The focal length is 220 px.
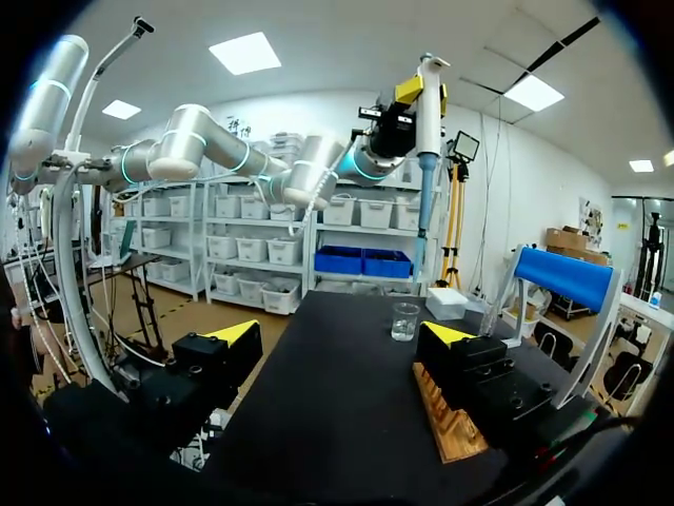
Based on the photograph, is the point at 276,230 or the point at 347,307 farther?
the point at 276,230

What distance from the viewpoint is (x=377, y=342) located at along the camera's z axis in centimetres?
50.5

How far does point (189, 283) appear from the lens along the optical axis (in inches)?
90.47

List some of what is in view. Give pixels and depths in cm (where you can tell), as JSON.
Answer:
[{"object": "rack", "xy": [448, 416], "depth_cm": 22.6}, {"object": "beaker", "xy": [405, 322]}]

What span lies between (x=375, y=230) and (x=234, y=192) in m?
1.776

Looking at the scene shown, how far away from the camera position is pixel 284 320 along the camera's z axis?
6.557ft

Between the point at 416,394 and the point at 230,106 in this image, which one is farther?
the point at 230,106

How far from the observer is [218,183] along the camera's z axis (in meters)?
2.341

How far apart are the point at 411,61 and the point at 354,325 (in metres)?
2.346

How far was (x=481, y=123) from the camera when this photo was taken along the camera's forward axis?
2180 millimetres

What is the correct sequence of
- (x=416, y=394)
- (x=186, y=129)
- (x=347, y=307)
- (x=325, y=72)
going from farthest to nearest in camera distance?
(x=325, y=72)
(x=347, y=307)
(x=186, y=129)
(x=416, y=394)

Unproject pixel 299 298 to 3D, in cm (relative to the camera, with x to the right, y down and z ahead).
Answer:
(-41.9, 52.5, 215.2)

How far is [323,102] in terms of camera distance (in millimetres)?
2311

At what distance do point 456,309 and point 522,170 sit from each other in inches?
118.10

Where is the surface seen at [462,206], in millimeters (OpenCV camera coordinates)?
(1289, -425, 2090)

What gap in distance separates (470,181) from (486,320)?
2.426 m

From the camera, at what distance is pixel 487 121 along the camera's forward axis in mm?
2167

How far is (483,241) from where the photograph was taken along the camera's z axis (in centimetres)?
234.0
